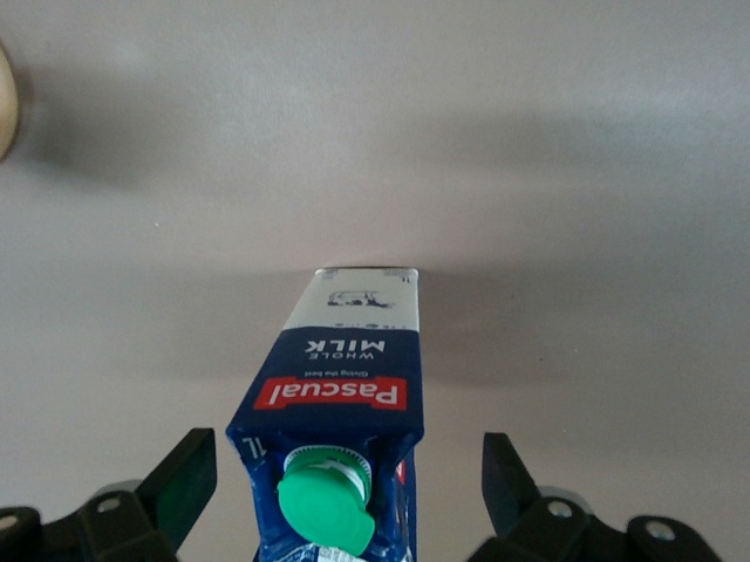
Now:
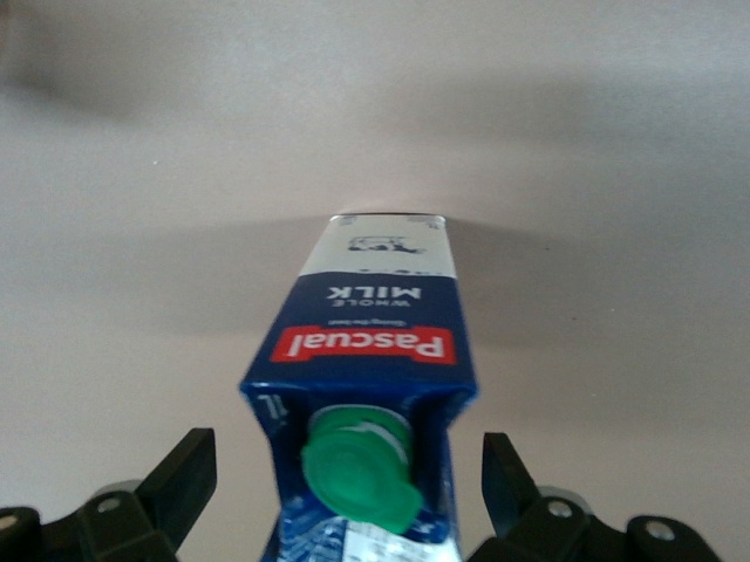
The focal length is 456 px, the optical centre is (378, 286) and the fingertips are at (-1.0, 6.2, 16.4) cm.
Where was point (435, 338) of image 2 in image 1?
[392, 387]
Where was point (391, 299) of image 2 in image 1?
[359, 351]
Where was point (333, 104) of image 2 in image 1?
[316, 172]
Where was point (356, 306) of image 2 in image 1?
[329, 358]
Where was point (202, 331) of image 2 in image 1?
[197, 375]
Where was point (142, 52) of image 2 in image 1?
[146, 130]
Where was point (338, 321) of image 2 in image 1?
[312, 372]
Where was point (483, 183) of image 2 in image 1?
[454, 235]
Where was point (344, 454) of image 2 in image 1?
[312, 488]
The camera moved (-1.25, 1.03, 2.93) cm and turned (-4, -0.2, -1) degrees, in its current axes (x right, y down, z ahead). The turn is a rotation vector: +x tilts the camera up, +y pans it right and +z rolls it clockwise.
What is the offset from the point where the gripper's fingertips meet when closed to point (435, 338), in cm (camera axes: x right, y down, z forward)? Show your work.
Same point in image 1: (392, 387)
Lens distortion: small
Corrected for the turn = (392, 387) rotated by (4, 0.2, 1) degrees = (392, 354)
Parallax in x = 392 − 435 = -43 px
Pixels from centre = 392 − 378 = 14 px
Depth = (focal length × move right − pixels from centre × move ahead) / parallax = (456 × (-1.25) − 14 × 2.93) / (-43) = (-570 − 41.02) / (-43) = -611.02 / (-43) = 14.2 cm
Right of the camera = (x − centre x) × depth / focal length = (435 − 378) × 14.2 / 456 = 1.8 cm
Down from the camera = (y − centre y) × depth / focal length = (338 − 286) × 14.2 / 456 = 1.6 cm
From the fingertips = (right, down, depth) − fingertips = (1.8, 1.6, 14.2) − (-1.0, 6.2, 16.4) = (2.8, -4.6, -2.2) cm
Between the fingers? no
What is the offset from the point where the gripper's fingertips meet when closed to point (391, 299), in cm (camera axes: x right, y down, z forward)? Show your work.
Same point in image 1: (359, 351)
Lens distortion: small
Corrected for the turn = (359, 351) rotated by (4, 0.2, 1) degrees = (360, 318)
Parallax in x = 360 − 391 = -31 px
Pixels from centre = 360 − 378 = -18 px
Depth = (focal length × move right − pixels from centre × move ahead) / parallax = (456 × (-1.25) − (-18) × 2.93) / (-31) = (-570 − (-52.74)) / (-31) = -517.26 / (-31) = 16.7 cm
Right of the camera = (x − centre x) × depth / focal length = (391 − 378) × 16.7 / 456 = 0.5 cm
Down from the camera = (y − centre y) × depth / focal length = (299 − 286) × 16.7 / 456 = 0.5 cm
From the fingertips = (right, down, depth) − fingertips = (0.5, 0.5, 16.7) − (-1.0, 6.2, 16.4) = (1.5, -5.7, 0.3) cm
Between the fingers? no
